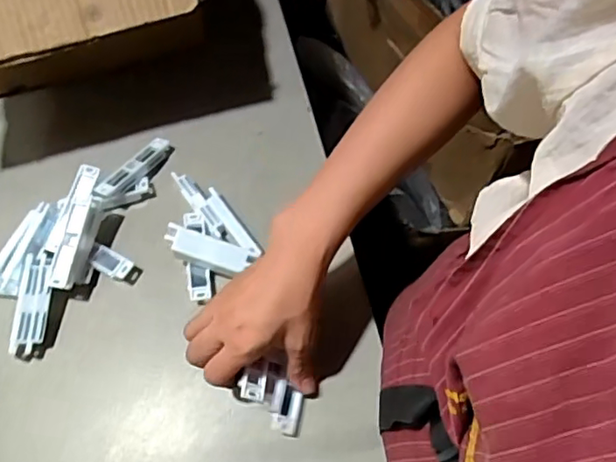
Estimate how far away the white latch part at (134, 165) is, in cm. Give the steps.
Endpoints: (100, 198), (169, 142)
Actual span ≈ 9.4 cm
Span in the image = √((169 − 100)² + (198 − 142)²) = 89 px
Focal length ≈ 590 px
Distance from the camera = focal length × actual span / span in the image = 590 × 9.4 / 89 = 62.3 cm
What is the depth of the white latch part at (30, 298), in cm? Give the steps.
Endpoints: (42, 250), (23, 359)
Actual span ≈ 10.4 cm
Span in the image = √((42 − 23)² + (359 − 250)²) = 111 px
Distance from the camera = focal length × actual span / span in the image = 590 × 10.4 / 111 = 55.3 cm
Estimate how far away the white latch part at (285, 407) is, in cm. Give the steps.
Endpoints: (290, 384), (282, 434)
Actual span ≈ 4.5 cm
Span in the image = √((290 − 282)² + (434 − 384)²) = 51 px
Distance from the camera = focal length × actual span / span in the image = 590 × 4.5 / 51 = 52.1 cm
